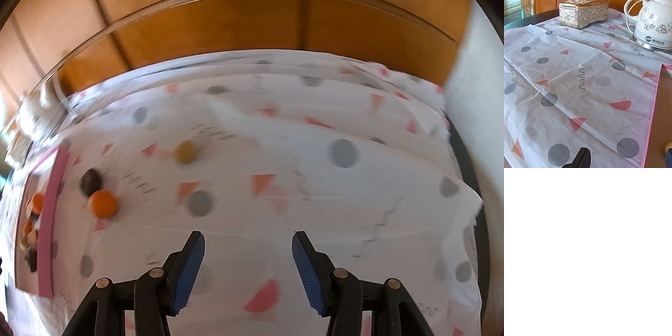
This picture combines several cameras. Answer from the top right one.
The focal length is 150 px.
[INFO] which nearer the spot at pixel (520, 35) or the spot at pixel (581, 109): the spot at pixel (581, 109)
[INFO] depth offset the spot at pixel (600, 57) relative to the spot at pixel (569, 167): 26.8 cm
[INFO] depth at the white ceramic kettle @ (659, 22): 35.6 cm
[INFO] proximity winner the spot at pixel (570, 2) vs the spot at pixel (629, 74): the spot at pixel (629, 74)
